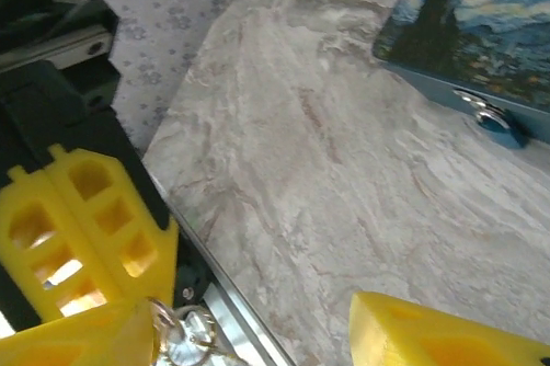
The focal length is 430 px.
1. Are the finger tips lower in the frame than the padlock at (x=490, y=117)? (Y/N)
Y.
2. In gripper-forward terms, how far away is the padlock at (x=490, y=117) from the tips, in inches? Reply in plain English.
Around 7.1 inches forward.
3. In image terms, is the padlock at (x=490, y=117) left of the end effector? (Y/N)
N
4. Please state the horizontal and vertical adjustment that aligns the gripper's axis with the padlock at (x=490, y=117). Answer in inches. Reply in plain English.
Move 6.0 inches right and 0.9 inches down.
